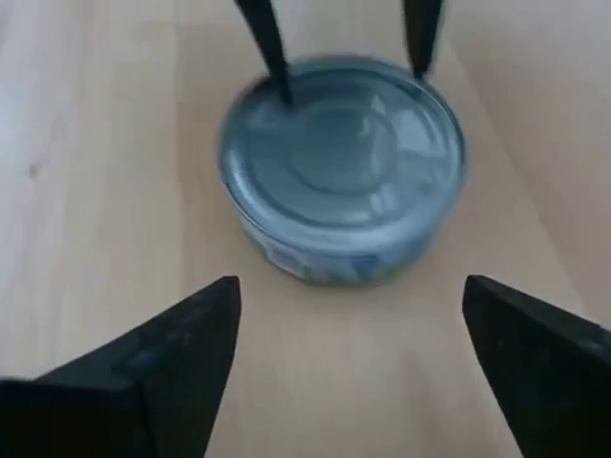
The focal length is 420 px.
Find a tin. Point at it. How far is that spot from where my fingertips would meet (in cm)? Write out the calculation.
Where the fingertips would meet: pixel (352, 299), depth ≈ 10.9 cm
Tin: pixel (340, 166), depth ≈ 15.4 cm
Ahead = object depth - fingertip depth = 15.4 - 10.9 = 4.5 cm
Right of the fingertips ≈ 0.0 cm
Down from the fingertips ≈ -4.1 cm
Total distance = √(ahead² + right² + down²) = √(4.5² + 0.0² + (-4.1)²) = 6.1 cm
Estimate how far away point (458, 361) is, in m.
0.14
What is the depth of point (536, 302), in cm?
8.6
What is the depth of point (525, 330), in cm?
8.2
